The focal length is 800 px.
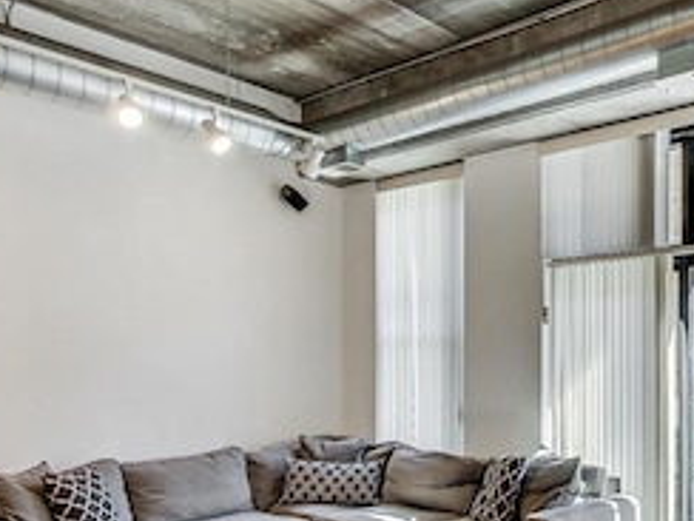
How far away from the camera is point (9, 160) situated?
5.32 meters

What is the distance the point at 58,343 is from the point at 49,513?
1147 mm

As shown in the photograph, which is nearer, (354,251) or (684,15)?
(684,15)

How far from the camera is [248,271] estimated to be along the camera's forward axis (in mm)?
6374

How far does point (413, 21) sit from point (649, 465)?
2995mm

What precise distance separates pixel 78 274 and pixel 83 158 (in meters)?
0.73

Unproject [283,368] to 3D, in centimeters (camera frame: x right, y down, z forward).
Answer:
(-46, 88, 651)

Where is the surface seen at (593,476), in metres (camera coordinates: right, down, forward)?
(1.52, 1.33, 4.66)

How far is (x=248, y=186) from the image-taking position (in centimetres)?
646

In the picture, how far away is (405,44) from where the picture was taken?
5263 millimetres

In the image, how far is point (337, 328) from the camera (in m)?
6.93

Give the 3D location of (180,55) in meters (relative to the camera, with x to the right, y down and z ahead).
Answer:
(-1.01, -1.28, 5.83)

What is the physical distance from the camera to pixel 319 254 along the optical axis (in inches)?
271

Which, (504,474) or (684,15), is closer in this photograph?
(684,15)

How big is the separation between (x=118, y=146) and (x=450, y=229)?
7.65 ft

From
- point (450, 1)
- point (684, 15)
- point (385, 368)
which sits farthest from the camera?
point (385, 368)

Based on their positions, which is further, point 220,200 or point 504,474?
point 220,200

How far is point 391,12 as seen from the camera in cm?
484

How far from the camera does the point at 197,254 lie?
6.09 m

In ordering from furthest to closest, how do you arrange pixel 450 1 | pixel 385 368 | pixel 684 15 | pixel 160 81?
pixel 385 368 > pixel 160 81 > pixel 450 1 > pixel 684 15

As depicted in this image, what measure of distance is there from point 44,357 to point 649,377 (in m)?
3.69

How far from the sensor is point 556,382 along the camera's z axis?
524 cm

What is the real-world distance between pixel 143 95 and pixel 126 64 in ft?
2.51
